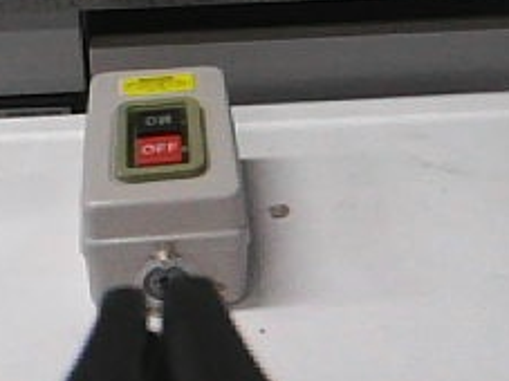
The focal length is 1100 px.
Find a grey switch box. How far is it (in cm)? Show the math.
Pixel: (167, 209)
Opposite edges: (84, 184), (243, 184)
Apparent span = 243 - 84 = 159 px
Real span ≈ 5.6 cm
Depth = focal length × real span / apparent span = 1100 × 5.6 / 159 = 38.7 cm
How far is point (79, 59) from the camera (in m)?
0.534
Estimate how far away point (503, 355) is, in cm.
36.7
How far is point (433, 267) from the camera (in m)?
0.411
